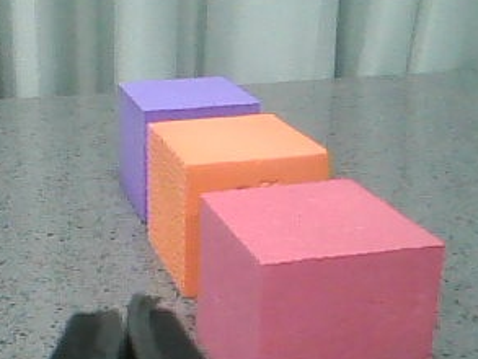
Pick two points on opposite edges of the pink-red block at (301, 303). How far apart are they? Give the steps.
Actual size: about 8.1 cm
Endpoints: (199, 303), (438, 303)
Apparent size = 438 - 199 = 239 px
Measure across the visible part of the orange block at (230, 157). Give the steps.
Actual size: about 7.9 cm
Endpoints: (148, 231), (276, 117)
Apparent size = sqrt((276 - 148)^2 + (231 - 117)^2) = 171 px
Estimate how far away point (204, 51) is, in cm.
70.6
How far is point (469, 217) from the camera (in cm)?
40.7
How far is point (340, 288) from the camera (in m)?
0.240
